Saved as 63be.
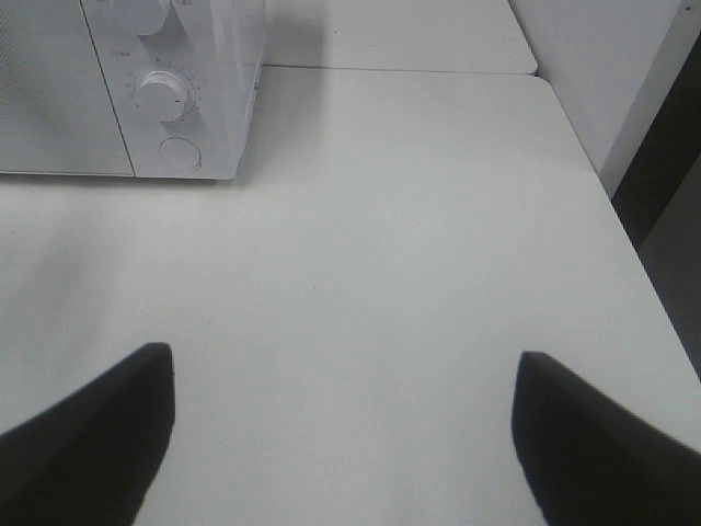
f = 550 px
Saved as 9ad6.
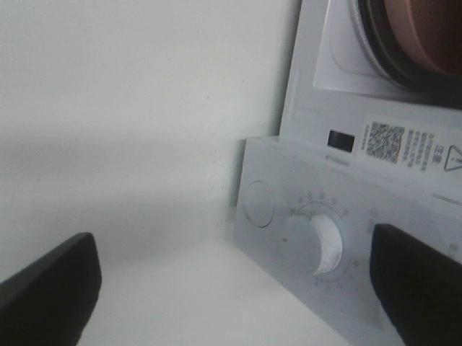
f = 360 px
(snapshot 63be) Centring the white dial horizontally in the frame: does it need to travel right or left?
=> right
